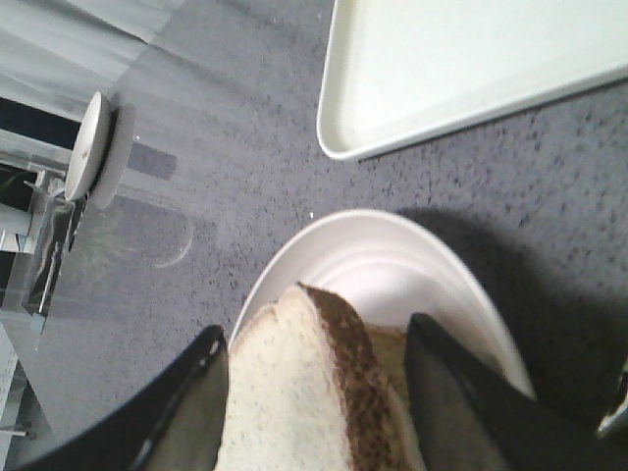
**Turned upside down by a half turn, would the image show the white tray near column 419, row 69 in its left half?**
yes

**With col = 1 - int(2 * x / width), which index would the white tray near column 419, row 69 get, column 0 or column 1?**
column 0

